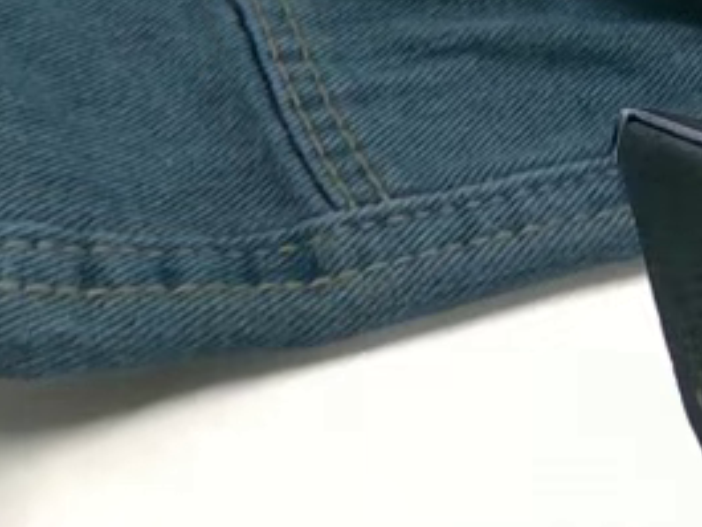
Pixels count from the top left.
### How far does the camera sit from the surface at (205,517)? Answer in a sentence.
Measured from the camera, the surface at (205,517) is 5.9 in away.

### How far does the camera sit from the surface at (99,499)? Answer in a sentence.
Measured from the camera, the surface at (99,499) is 5.8 in away.

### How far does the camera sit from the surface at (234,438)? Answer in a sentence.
Measured from the camera, the surface at (234,438) is 6.1 in away.

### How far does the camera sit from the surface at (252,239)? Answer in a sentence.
Measured from the camera, the surface at (252,239) is 6.0 in away.

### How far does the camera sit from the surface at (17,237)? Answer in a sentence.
Measured from the camera, the surface at (17,237) is 5.5 in away.

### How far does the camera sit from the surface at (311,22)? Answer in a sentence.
Measured from the camera, the surface at (311,22) is 6.8 in away.

